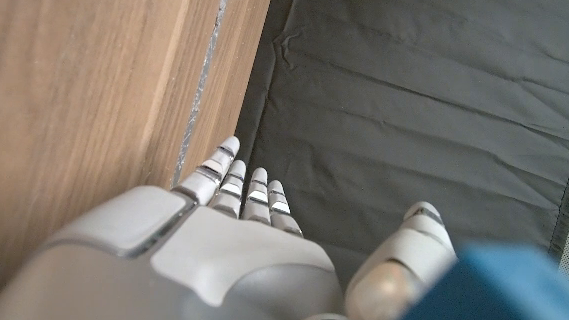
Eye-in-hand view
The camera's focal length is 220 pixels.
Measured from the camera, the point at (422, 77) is 53.3 centimeters away.
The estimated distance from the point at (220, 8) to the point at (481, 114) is 60.0 centimeters.
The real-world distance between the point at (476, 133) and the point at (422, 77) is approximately 17.4 centimeters.
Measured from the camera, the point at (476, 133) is 52.9 centimeters away.
